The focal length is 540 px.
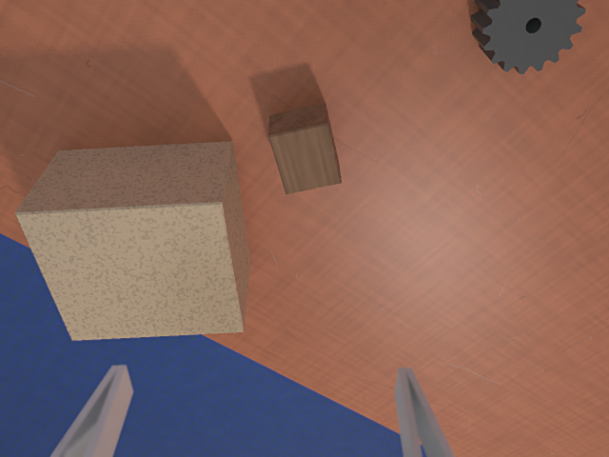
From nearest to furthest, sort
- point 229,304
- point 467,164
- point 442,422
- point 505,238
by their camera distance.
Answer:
point 229,304 → point 467,164 → point 505,238 → point 442,422

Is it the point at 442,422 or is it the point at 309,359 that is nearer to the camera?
the point at 309,359

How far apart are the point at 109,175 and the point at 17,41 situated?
72mm

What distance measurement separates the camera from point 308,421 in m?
1.786

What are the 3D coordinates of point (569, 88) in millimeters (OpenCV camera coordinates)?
(129, -68, 266)

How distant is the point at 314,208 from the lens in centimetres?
30.5

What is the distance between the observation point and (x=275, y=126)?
0.849ft

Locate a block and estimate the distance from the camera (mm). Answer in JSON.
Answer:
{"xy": [304, 149], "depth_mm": 256}

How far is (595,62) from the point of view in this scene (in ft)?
0.847

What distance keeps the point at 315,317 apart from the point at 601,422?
0.261 m

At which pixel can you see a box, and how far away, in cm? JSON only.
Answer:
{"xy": [142, 240], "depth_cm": 24.4}

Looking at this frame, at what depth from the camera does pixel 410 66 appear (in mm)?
257

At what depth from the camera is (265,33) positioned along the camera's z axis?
0.247 meters

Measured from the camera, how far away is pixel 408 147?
283 mm

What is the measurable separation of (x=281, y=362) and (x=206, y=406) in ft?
4.768

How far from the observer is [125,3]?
23.8cm

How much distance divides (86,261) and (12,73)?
0.095 metres

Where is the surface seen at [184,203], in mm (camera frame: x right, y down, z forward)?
(-52, -11, 234)

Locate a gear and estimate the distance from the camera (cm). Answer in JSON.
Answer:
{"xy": [522, 38], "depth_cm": 23.1}

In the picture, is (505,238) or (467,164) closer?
(467,164)
